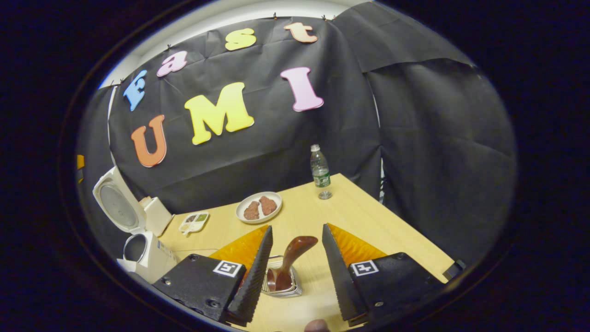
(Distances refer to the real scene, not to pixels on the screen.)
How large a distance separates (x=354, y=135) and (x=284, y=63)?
0.640 metres

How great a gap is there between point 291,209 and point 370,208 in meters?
0.282

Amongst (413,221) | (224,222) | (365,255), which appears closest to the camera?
(365,255)

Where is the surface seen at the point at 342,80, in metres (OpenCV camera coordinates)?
(0.283, -0.610, 0.708)

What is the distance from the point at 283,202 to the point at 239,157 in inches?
13.39

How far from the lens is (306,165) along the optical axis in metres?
0.794

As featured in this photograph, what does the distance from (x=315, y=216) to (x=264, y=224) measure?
18.0 cm

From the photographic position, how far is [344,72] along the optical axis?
69.2cm

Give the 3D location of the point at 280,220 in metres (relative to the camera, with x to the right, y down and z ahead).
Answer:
(-0.053, 0.197, 0.479)

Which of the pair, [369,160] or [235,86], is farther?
[369,160]

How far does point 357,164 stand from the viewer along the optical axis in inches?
33.64

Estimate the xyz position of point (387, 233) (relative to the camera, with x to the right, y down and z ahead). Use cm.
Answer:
(24.3, 19.0, 30.0)

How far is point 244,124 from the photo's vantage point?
678 mm

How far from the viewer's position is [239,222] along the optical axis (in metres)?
0.501

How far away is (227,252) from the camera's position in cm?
8.4

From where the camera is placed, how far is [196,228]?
0.470 m

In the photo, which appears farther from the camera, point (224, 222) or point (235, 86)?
point (235, 86)

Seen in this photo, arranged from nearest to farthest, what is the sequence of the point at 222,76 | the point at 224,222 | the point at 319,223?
the point at 319,223 < the point at 224,222 < the point at 222,76

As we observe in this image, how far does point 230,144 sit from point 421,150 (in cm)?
99.7

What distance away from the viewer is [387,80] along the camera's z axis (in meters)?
0.578

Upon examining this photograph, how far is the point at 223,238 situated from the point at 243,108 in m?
0.676

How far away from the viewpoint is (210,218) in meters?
0.556

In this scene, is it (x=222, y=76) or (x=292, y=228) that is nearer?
(x=292, y=228)
